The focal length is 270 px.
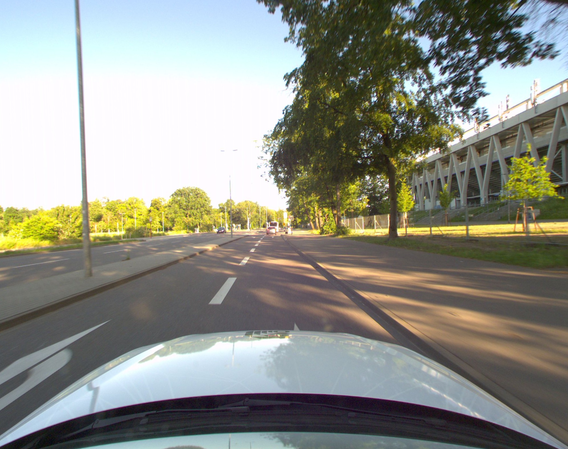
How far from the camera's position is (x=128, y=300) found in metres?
5.55

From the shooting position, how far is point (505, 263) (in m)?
8.15

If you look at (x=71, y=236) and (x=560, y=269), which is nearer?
(x=560, y=269)

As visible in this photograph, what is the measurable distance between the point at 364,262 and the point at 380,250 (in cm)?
393

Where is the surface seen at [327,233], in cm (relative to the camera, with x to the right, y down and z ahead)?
(541, 112, 3604)

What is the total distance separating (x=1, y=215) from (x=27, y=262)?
2565 inches

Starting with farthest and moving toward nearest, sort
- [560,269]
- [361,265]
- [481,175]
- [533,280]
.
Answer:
[481,175] > [361,265] > [560,269] > [533,280]

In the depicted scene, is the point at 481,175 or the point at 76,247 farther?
the point at 481,175

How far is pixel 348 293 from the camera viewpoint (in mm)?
6327

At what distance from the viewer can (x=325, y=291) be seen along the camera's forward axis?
21.2 ft

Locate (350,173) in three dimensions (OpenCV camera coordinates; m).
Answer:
(4.64, -3.57, 19.84)

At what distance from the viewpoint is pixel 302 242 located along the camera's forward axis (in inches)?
921

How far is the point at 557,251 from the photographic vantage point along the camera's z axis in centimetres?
956

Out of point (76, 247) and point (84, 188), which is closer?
point (84, 188)

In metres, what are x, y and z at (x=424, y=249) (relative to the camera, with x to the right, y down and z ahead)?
(6.18, 1.12, 12.70)

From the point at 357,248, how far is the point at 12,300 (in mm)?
13989

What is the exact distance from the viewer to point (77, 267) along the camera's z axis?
10.6 m

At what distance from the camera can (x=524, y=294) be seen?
5193mm

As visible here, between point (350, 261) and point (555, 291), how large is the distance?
5.74 metres

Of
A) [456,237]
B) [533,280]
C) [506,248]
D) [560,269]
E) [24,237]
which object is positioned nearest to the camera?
[533,280]

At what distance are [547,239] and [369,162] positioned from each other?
10284 mm

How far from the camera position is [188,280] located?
25.3ft

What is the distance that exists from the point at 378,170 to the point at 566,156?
225 feet
